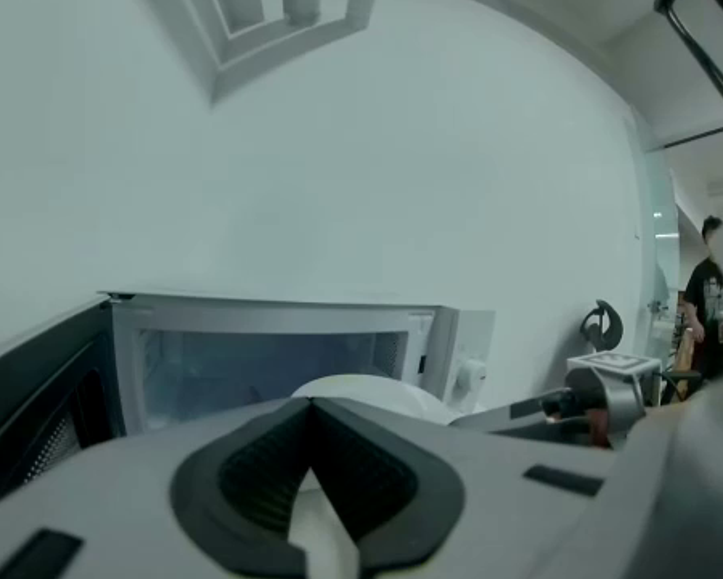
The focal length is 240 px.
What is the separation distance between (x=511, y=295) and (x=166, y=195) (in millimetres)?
1181

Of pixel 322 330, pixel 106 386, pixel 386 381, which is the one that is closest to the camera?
pixel 106 386

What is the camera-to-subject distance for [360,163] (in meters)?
0.720

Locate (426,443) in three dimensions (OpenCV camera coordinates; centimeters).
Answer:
(2.3, 5.0, 7.3)

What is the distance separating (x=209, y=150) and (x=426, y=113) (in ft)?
2.516

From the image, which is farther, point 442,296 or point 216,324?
point 442,296

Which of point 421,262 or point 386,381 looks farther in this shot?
point 421,262

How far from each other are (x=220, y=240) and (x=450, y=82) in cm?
106.2

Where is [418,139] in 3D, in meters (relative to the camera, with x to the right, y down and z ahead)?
(0.214, -0.511, 0.764)

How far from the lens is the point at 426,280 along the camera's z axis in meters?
0.798

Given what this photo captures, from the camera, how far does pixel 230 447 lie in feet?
0.191

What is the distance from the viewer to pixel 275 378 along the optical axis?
45.8 centimetres

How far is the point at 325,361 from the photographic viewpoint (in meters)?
0.485

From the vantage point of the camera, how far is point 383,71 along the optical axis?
72.5cm

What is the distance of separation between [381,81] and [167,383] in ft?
3.561

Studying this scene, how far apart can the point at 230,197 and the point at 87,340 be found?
66.7cm

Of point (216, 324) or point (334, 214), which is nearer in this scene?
point (216, 324)

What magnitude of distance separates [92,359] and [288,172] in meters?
0.706

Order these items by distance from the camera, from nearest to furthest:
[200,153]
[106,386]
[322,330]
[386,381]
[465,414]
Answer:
[106,386] → [322,330] → [386,381] → [465,414] → [200,153]

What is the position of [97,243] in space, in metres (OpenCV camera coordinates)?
(-0.453, -0.079, 0.262)

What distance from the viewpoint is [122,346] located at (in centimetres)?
13.6

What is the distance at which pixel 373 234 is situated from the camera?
29.24 inches

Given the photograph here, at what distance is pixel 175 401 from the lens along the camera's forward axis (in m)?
0.291
